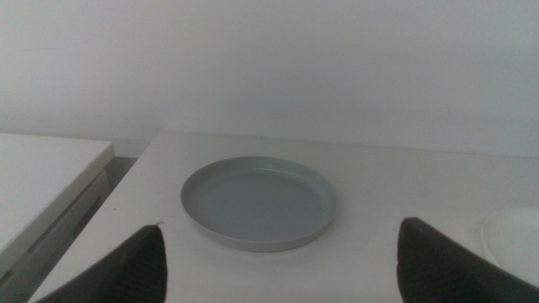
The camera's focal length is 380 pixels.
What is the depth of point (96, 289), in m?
0.080
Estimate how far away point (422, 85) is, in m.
0.590
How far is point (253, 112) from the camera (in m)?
0.622
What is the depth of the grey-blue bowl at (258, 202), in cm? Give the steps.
True size ≈ 17.9 cm
Opposite edges: (182, 204), (336, 204)
Size in pixels = 336 − 182 = 154 px
Depth = focal length × true size / size in pixels = 380 × 17.9 / 154 = 44.2 cm
